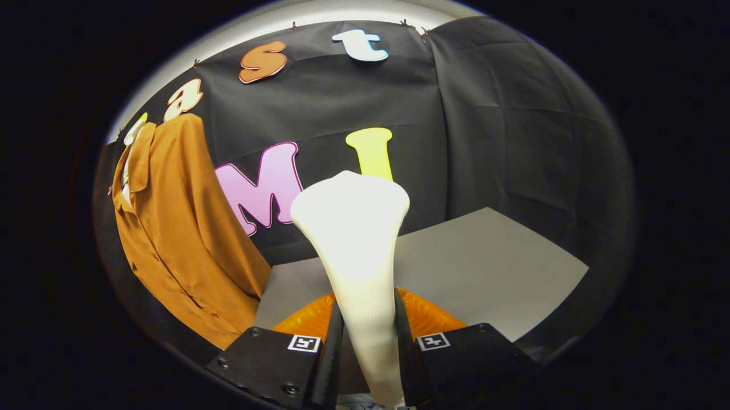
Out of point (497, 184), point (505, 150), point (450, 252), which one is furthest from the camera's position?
point (497, 184)

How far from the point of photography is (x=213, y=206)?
7.75 inches

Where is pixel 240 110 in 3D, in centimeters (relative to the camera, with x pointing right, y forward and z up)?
(-45.6, 43.8, 41.8)

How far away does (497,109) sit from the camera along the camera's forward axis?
472mm

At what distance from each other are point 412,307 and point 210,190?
0.289 m

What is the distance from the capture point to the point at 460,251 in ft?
0.876

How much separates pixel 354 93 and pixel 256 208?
60.7 centimetres

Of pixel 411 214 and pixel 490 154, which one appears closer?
pixel 490 154

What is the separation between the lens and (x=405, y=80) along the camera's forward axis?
0.575 metres

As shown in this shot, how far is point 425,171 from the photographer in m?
0.778

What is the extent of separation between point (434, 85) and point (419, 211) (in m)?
0.700

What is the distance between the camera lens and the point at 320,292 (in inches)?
10.18

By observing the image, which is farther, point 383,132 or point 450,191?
point 450,191

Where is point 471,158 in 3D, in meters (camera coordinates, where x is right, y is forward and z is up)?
(0.441, 0.689, 0.273)

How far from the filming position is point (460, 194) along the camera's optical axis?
2.675 ft

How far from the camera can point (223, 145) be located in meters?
0.469

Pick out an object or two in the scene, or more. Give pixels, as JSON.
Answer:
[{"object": "white garment steamer", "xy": [356, 245]}, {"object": "orange-brown shirt", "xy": [179, 239]}]

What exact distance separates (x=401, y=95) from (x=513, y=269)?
760 mm
